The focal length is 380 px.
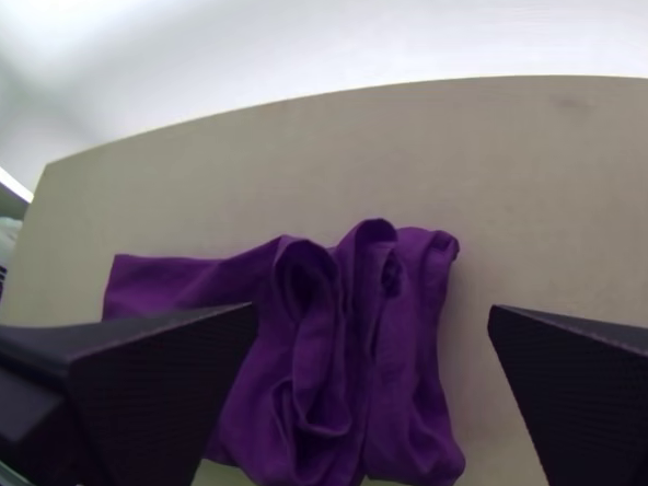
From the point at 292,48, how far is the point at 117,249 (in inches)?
12.82

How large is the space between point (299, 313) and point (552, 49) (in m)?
0.407

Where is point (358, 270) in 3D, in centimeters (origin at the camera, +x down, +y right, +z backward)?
(1.6, 2.0, -21.4)

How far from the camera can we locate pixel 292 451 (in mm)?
177

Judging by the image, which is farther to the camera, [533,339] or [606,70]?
[606,70]

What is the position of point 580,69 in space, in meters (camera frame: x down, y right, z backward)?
(-0.216, 0.314, -0.351)

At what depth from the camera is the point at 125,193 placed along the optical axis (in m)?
0.450

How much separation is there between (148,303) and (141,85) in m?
0.386

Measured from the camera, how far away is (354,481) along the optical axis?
0.176 meters

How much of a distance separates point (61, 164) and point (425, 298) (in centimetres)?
71.0

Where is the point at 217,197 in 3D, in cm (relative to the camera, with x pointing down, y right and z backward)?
(-4.5, -11.1, -37.6)

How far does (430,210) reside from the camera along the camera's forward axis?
11.17 inches

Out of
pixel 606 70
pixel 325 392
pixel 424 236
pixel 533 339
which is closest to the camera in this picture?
pixel 533 339

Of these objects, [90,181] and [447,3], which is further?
[90,181]

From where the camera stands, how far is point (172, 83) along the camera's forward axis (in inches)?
19.58

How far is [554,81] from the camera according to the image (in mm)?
284

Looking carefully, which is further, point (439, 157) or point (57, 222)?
point (57, 222)

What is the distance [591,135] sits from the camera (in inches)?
9.88

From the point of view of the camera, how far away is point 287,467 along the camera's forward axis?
0.170 m

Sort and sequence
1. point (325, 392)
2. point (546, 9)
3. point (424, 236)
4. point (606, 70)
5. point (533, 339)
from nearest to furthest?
point (533, 339) → point (325, 392) → point (424, 236) → point (546, 9) → point (606, 70)

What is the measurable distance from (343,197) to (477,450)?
0.738 feet

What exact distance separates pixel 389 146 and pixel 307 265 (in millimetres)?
162

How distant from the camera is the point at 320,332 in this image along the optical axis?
0.661 ft
